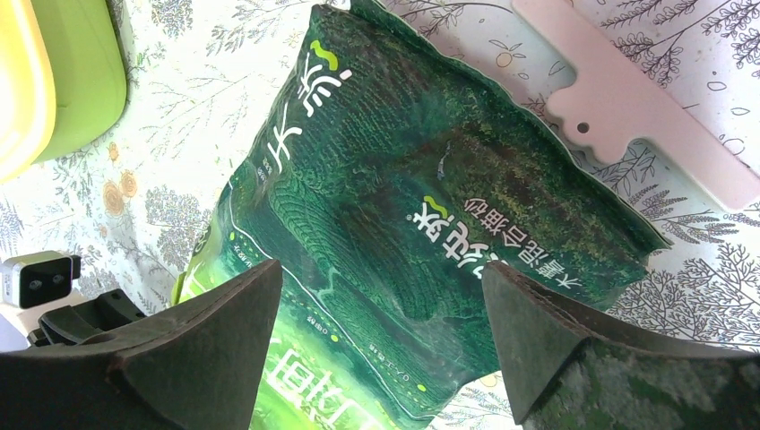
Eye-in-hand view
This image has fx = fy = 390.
The green bag at <430, 206> is located 41 millimetres from the end effector's fingertips.
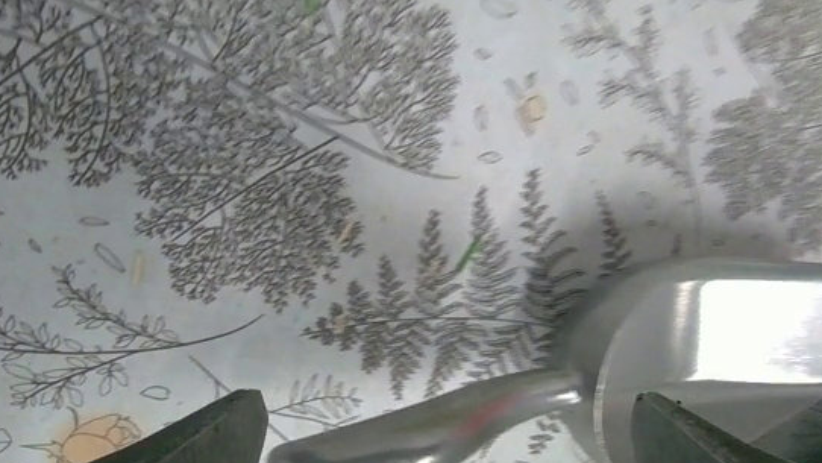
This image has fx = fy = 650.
The metal scoop at <737, 330> is located 138 millimetres from the end effector's fingertips.
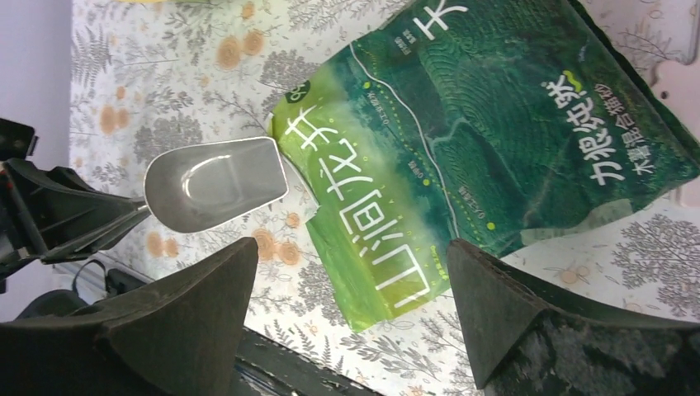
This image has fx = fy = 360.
The glossy green plastic bag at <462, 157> is located 128 millimetres from the end effector's fingertips.
